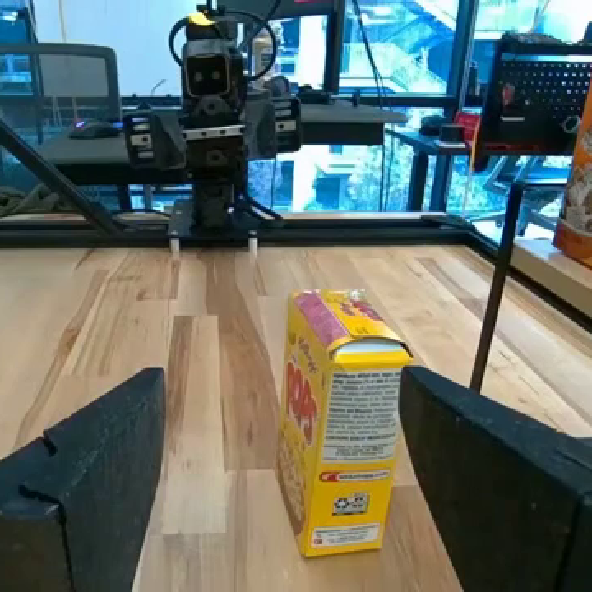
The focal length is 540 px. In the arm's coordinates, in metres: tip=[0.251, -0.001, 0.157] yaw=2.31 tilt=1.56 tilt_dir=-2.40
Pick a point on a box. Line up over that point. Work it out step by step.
Box: pixel (347, 352)
Going straight down, the gripper lands: below the image
Offset right in the image ≈ 0.037 m
Offset up in the image ≈ 0.112 m
Image right, in the arm's axes = (cos(yaw), sin(yaw)) = (cos(2.31), sin(2.31)) = (-0.674, 0.739)
Image up, in the arm's axes = (-sin(yaw), cos(yaw)) = (-0.739, -0.674)
Move = offset right * image right + offset up * image up = 0.037 * (-0.674, 0.739) + 0.112 * (-0.739, -0.674) = (-0.108, -0.048) m
New position = tip + move = (0.251, -0.001) + (-0.108, -0.048) = (0.143, -0.049) m
Length of the move = sqrt((-0.108)^2 + (-0.048)^2) = 0.118 m
Lined up before moving (within 0.02 m)? 0.118 >= 0.02, so no
